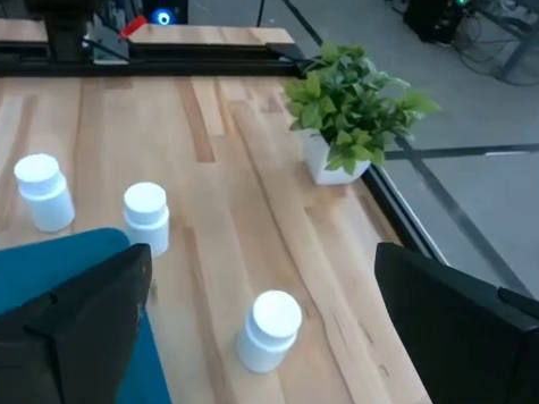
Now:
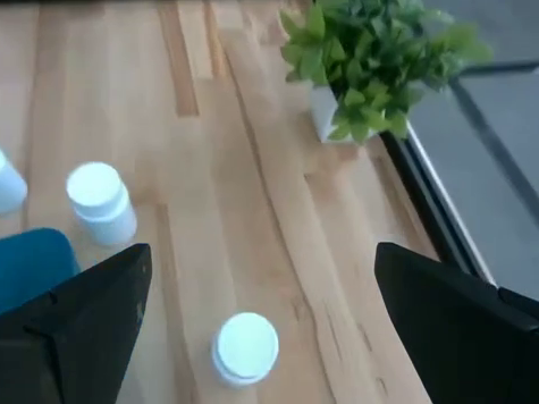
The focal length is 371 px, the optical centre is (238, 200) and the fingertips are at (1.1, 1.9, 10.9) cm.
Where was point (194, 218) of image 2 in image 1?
[216, 238]
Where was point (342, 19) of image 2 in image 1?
[330, 85]
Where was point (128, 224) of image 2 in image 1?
[165, 238]
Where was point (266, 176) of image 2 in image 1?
[273, 208]
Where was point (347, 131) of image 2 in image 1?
[339, 164]
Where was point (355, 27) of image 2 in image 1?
[340, 91]
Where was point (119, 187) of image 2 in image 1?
[164, 202]
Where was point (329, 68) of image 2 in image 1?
[323, 118]
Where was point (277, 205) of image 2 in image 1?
[284, 231]
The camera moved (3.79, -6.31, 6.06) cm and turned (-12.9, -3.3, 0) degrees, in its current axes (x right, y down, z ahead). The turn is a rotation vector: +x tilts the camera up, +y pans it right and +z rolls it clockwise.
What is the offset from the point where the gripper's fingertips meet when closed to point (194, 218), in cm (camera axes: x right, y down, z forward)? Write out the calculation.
Same point in image 1: (216, 238)
Lens distortion: small
With the camera's turn undone = (216, 238) rotated by (12.9, 3.3, 0) degrees = (237, 154)
Shift in y = 154 - 218 = -64 px
Pixels from centre = 154 - 200 = -46 px
Depth = (focal length * move down - pixels from centre * move ahead) / shift = (371 * (-6.31) - (-46) * 6.06) / (-64) = (-2341.01 - (-278.76)) / (-64) = -2062.25 / (-64) = 32.2 cm
Right of the camera = (x - centre x) * depth / focal length = (194 - 238) * 32.2 / 371 = -3.8 cm
Down from the camera = (y - centre y) * depth / focal length = (218 - 200) * 32.2 / 371 = 1.6 cm
Offset = (right, down, depth) - fingertips = (-3.8, 1.6, 32.2) - (1.1, 1.9, 10.9) = (-4.9, -0.3, 21.3) cm
Between the fingers? no
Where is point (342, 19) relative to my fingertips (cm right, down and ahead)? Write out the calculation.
Same point in image 1: (330, 85)
Lens distortion: small
With the camera's turn undone = (330, 85) rotated by (12.9, 3.3, 0) degrees = (364, -18)
Shift in y = -18 - 19 = -37 px
Pixels from centre = -18 - 200 = -218 px
Depth = (focal length * move down - pixels from centre * move ahead) / shift = (371 * (-6.31) - (-218) * 6.06) / (-37) = (-2341.01 - (-1321.08)) / (-37) = -1019.93 / (-37) = 27.6 cm
Right of the camera = (x - centre x) * depth / focal length = (342 - 238) * 27.6 / 371 = 7.7 cm
Down from the camera = (y - centre y) * depth / focal length = (19 - 200) * 27.6 / 371 = -13.5 cm
Offset = (right, down, depth) - fingertips = (7.7, -13.5, 27.6) - (1.1, 1.9, 10.9) = (6.6, -15.4, 16.7) cm
Between the fingers? no
